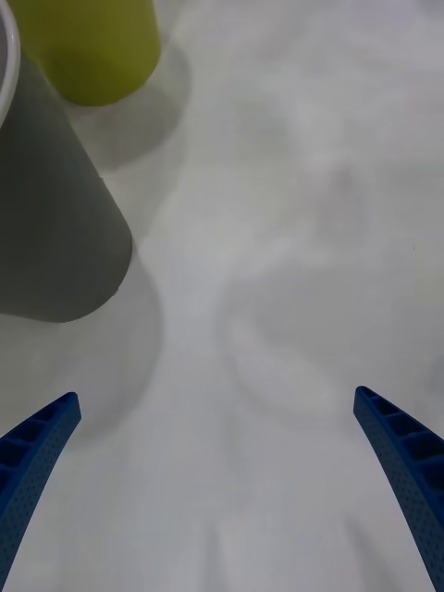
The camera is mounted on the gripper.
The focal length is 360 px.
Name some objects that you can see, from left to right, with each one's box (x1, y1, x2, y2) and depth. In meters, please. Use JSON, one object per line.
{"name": "gray cup", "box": [0, 56, 132, 322], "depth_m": 0.271}
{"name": "yellow-green cup", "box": [9, 0, 160, 105], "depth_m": 0.390}

